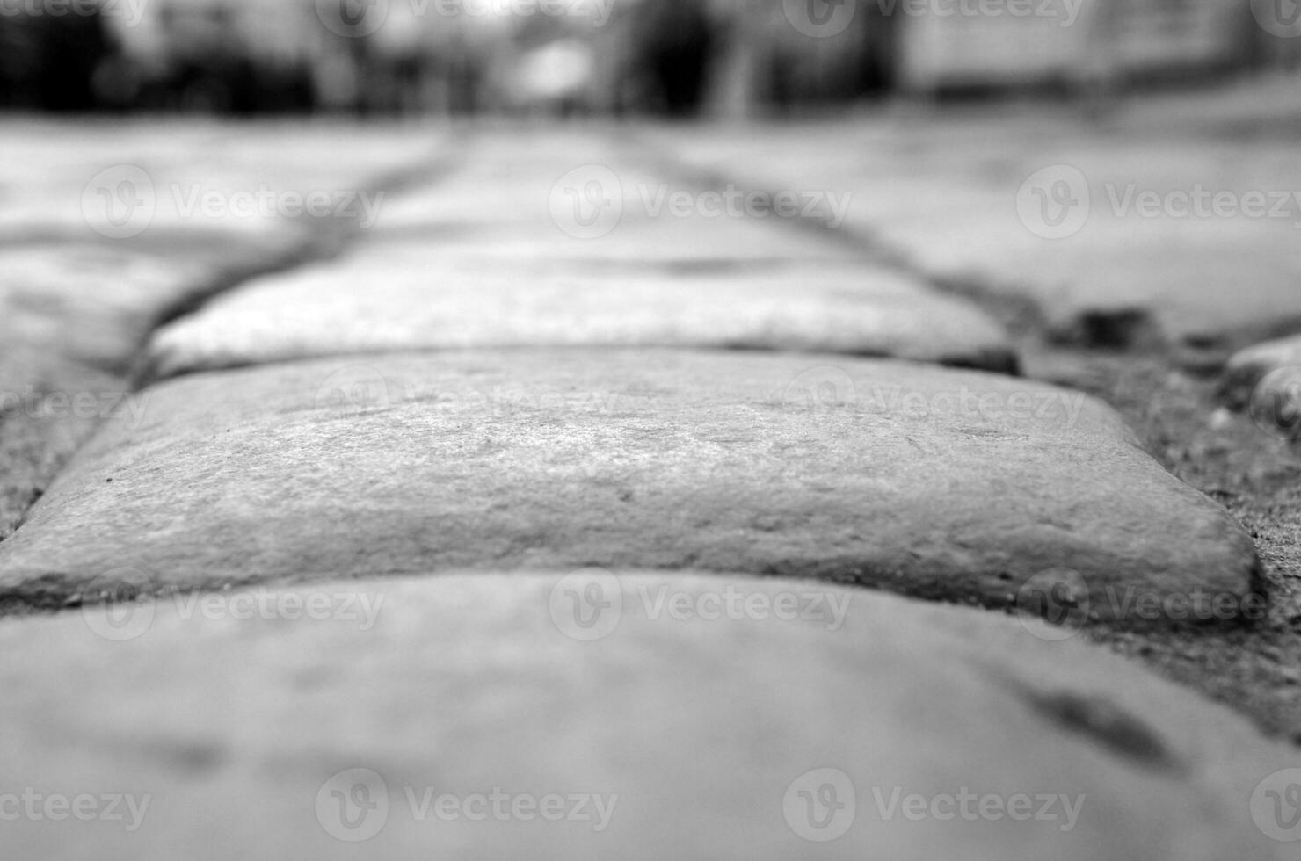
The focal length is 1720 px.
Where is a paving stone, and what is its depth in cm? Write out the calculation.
Pixel: (579, 314)
Edges: (156, 340), (983, 314)
Size in the image = √((983 − 156)² + (340 − 314)²) = 827 px
True size ≈ 18.0 cm
Distance from the camera = focal length × true size / size in the image = 1720 × 18.0 / 827 = 37.4 cm
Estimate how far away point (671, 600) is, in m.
0.203
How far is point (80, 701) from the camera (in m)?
0.185
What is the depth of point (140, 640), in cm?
19.6
